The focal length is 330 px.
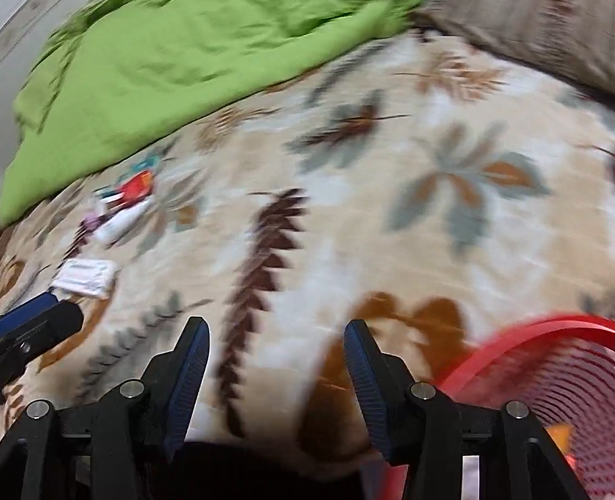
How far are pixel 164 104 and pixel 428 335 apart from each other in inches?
25.10

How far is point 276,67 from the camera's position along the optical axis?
0.542 m

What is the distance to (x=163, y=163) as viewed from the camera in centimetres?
51.0

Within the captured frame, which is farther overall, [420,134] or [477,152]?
[420,134]

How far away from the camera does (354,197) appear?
298mm

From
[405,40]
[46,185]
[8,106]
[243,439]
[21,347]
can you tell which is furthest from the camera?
[8,106]

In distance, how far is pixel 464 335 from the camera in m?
0.200

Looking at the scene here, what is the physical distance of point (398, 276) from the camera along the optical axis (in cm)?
23.6

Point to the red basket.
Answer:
[606, 383]

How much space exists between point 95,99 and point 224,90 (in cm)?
32.6

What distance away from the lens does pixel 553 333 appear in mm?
162

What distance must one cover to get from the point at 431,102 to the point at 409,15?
31.2 cm

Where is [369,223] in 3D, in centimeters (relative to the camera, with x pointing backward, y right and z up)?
(-27.2, 5.1, 2.1)

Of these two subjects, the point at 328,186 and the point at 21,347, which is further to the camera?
the point at 328,186

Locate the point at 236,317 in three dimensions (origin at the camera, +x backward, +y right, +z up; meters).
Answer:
(-0.262, -0.057, -0.055)

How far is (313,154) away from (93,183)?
1.710 feet

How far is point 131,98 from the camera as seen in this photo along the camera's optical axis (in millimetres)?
593

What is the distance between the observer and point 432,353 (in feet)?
0.665
